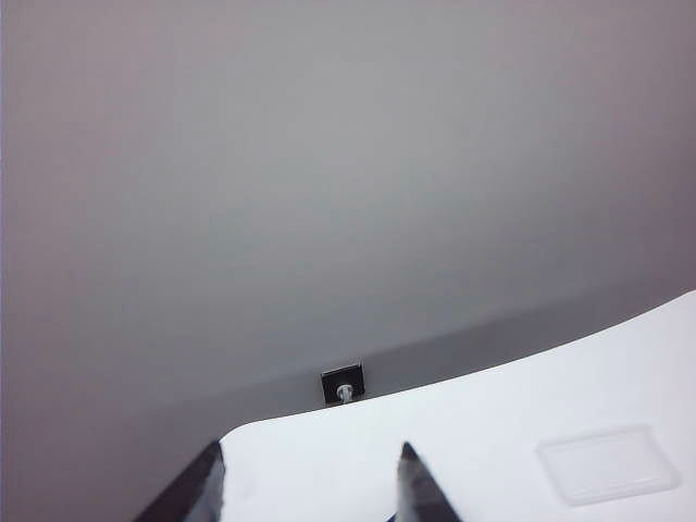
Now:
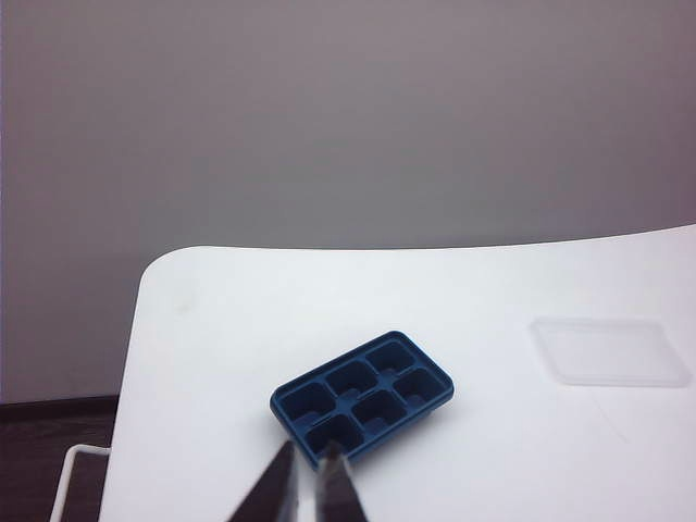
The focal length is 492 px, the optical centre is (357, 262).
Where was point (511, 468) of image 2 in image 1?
out of view
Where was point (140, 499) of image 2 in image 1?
out of view
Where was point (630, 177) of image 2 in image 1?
[619, 239]
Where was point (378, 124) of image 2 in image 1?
[380, 246]
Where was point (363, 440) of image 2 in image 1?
out of view
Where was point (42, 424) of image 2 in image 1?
out of view
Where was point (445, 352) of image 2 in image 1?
[467, 493]
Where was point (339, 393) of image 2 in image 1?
out of view
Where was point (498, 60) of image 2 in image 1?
[473, 175]
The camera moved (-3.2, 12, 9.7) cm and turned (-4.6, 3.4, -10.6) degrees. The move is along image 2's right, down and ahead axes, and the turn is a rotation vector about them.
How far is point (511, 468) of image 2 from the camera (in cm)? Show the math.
Same point in image 1: out of view, so can't triangulate
Depth by eye ≈ 31.5 cm
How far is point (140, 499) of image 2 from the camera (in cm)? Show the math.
Same point in image 1: out of view, so can't triangulate
Depth by eye ≈ 27.2 cm
